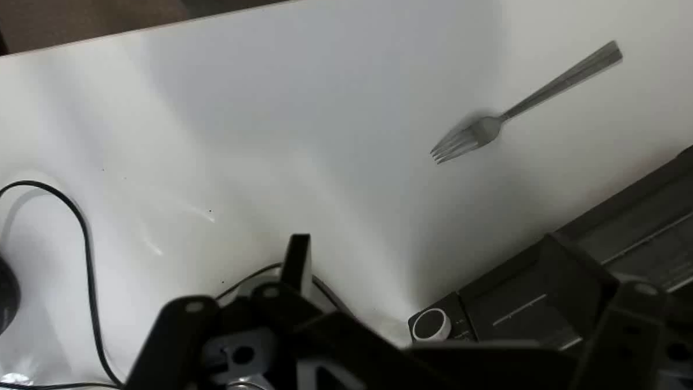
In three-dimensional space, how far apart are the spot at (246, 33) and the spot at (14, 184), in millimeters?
Around 350 millimeters, point to point.
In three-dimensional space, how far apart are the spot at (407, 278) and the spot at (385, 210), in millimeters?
Around 95 millimeters, point to point.
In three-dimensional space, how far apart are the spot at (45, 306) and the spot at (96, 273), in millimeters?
Around 103 millimeters, point to point.
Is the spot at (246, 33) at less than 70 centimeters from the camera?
Yes
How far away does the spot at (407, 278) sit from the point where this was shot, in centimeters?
About 52.6 centimeters.
